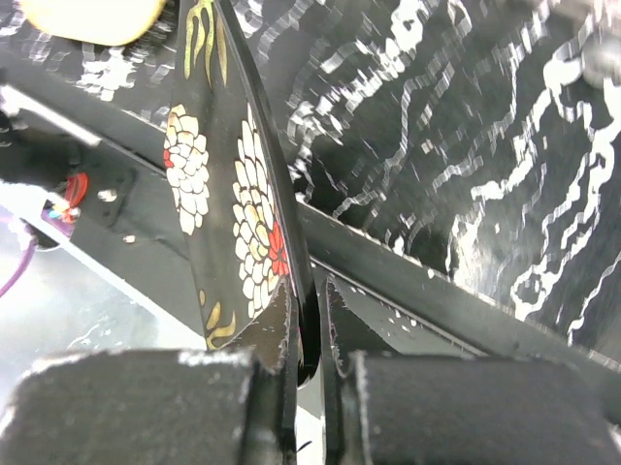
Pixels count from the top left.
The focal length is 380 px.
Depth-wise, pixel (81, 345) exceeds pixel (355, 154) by 3.4 inches.
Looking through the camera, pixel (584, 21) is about 11.3 inches away.
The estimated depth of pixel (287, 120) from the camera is 14.1 inches.
